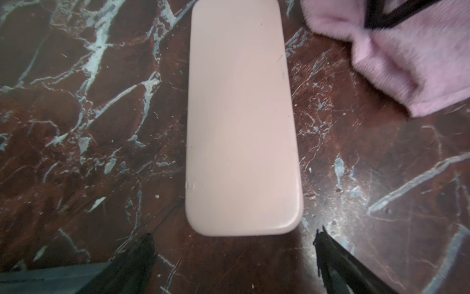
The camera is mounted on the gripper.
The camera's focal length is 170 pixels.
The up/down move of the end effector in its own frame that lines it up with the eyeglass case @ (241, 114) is 6 cm up.
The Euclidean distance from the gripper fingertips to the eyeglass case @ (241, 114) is 7 cm.
